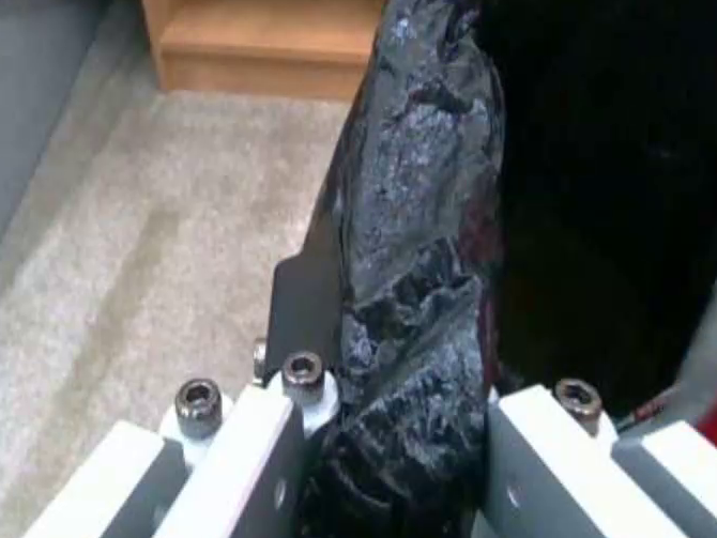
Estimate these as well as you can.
Input: How far does the camera sit from pixel x=212, y=160 in cm?
Output: 70.1 centimeters
Input: Let me check the distance from pixel x=264, y=97 to pixel x=159, y=301. [cm]
Output: 32.2 centimeters
Input: Compute the norm of the vector from pixel x=101, y=78 to pixel x=420, y=297. [cm]
Output: 86.6 centimeters
Input: What's the straight distance from pixel x=212, y=160 over to pixel x=306, y=158 in cm?
Output: 12.9 centimeters
Input: Does pixel x=264, y=97 appear deeper in the image than pixel x=159, y=301?
Output: yes
Input: Estimate how far from the lens pixel x=54, y=355 is. [cm]
Output: 52.1 centimeters
